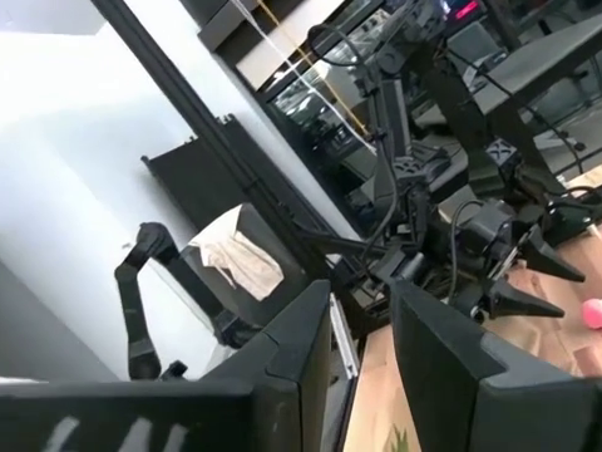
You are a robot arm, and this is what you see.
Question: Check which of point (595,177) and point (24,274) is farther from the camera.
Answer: point (24,274)

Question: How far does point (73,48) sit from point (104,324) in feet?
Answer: 7

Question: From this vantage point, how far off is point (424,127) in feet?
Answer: 5

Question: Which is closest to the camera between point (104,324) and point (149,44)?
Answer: point (149,44)

